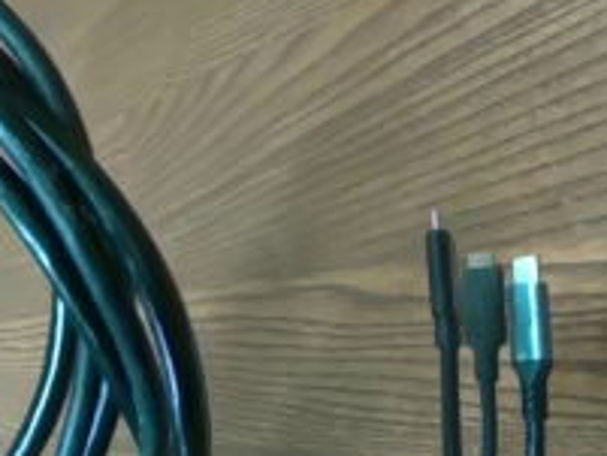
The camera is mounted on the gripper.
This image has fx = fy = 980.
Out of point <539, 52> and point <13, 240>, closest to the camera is point <539, 52>.
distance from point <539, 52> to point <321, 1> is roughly 0.143 m
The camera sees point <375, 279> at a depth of 0.391 m.
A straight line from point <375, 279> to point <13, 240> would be 0.407 m long.
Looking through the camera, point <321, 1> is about 0.456 m away.
